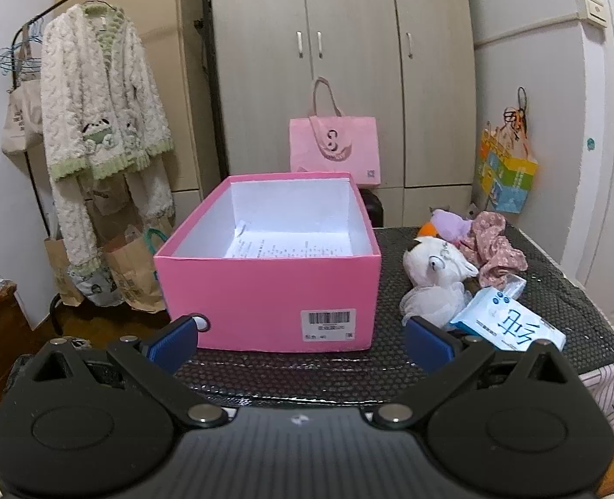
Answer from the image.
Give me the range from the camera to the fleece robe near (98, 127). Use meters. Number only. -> 0.830
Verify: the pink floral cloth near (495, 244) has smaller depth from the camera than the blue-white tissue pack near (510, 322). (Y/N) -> N
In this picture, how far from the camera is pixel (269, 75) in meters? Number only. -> 1.073
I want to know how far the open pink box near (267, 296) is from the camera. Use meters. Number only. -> 0.281
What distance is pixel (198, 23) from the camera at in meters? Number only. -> 1.165
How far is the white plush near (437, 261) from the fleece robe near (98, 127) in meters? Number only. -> 1.032
